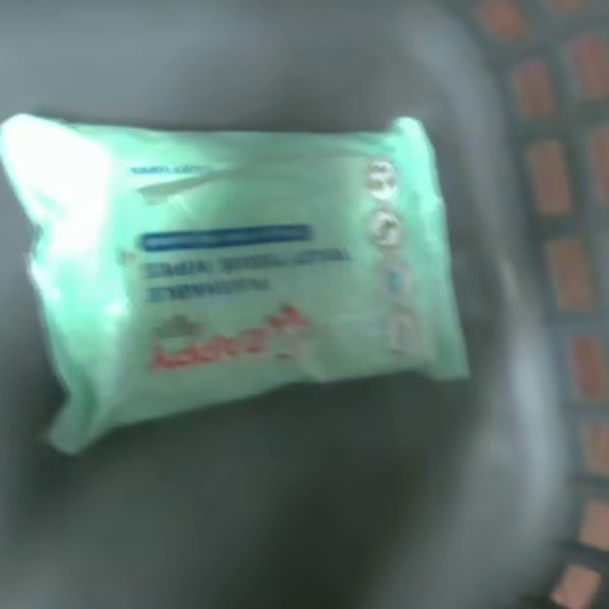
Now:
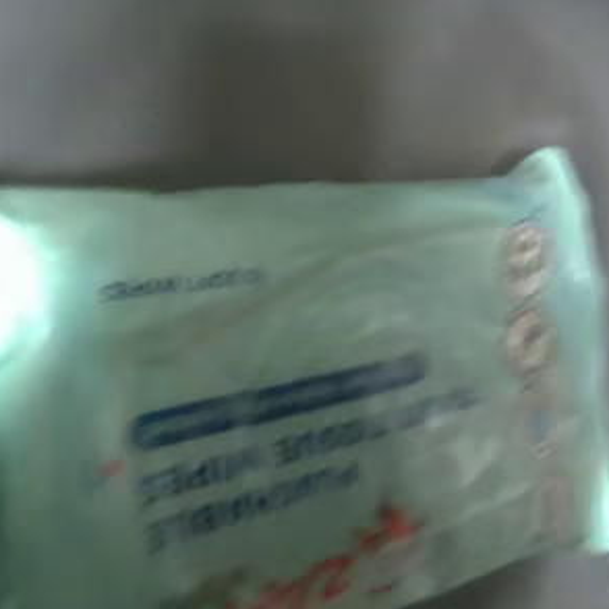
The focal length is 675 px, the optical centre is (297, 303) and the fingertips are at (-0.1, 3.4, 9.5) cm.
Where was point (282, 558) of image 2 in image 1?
[224, 322]
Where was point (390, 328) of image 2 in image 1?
[290, 207]
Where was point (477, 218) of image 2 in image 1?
[347, 150]
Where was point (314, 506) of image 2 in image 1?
[242, 297]
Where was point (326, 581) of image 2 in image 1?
[249, 341]
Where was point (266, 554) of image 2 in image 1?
[214, 318]
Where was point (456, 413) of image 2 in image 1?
[332, 261]
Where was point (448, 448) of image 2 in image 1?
[326, 280]
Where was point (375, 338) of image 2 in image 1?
[281, 212]
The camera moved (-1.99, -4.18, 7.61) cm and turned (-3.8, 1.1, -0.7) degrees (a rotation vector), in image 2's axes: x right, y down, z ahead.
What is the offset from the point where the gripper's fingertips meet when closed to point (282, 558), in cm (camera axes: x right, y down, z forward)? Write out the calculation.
Same point in image 1: (224, 322)
Lens distortion: small
Without the rotation = (224, 322) rotated by (3.8, -1.1, 0.7) degrees = (211, 276)
Disparity in y = 276 - 558 = -282 px
Pixels from centre = 276 - 303 = -27 px
Depth = (focal length * move down - pixels from centre * move ahead) / disparity = (675 * (-4.18) - (-27) * 7.61) / (-282) = (-2821.5 - (-205.47)) / (-282) = -2616.03 / (-282) = 9.3 cm
Right of the camera = (x - centre x) * depth / focal length = (282 - 297) * 9.3 / 675 = -0.2 cm
Down from the camera = (y - centre y) * depth / focal length = (558 - 303) * 9.3 / 675 = 3.5 cm
Offset = (right, down, depth) - fingertips = (-0.2, 3.5, 9.3) - (-0.1, 3.4, 9.5) = (-0.1, 0.1, -0.2) cm
Would the fingertips close on that exact spot? yes
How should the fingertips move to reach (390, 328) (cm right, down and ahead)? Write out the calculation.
Same point in image 1: (290, 207)
Lens distortion: small
Without the rotation = (290, 207) rotated by (3.8, -1.1, 0.7) degrees = (278, 161)
Disparity in y = 161 - 328 = -167 px
Pixels from centre = 161 - 303 = -142 px
Depth = (focal length * move down - pixels from centre * move ahead) / disparity = (675 * (-4.18) - (-142) * 7.61) / (-167) = (-2821.5 - (-1080.62)) / (-167) = -1740.88 / (-167) = 10.4 cm
Right of the camera = (x - centre x) * depth / focal length = (390 - 297) * 10.4 / 675 = 1.4 cm
Down from the camera = (y - centre y) * depth / focal length = (328 - 303) * 10.4 / 675 = 0.4 cm
Offset = (right, down, depth) - fingertips = (1.4, 0.4, 10.4) - (-0.1, 3.4, 9.5) = (1.5, -3.0, 0.9) cm
Would the fingertips close on that exact spot? no
